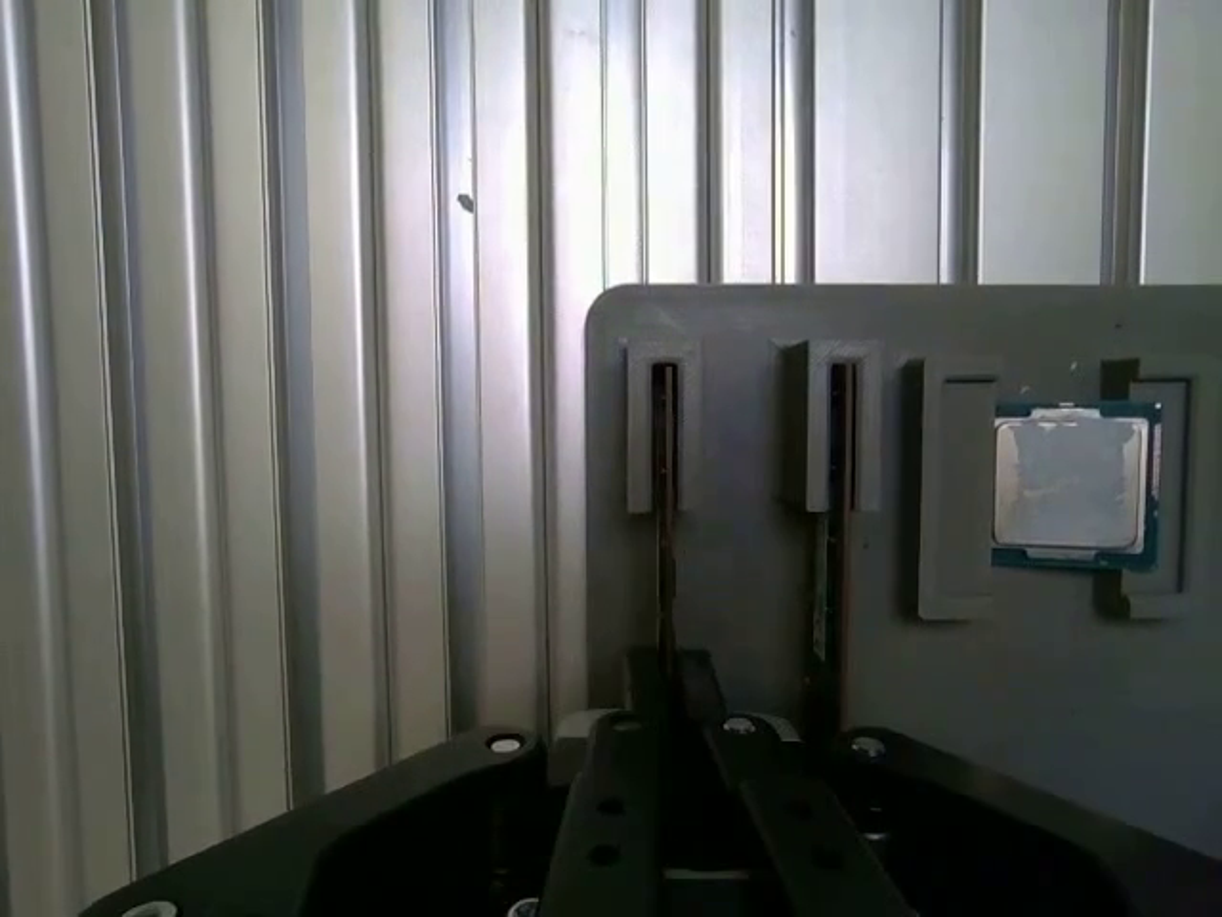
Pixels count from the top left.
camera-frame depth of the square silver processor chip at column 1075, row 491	164 millimetres
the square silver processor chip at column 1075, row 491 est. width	33 millimetres
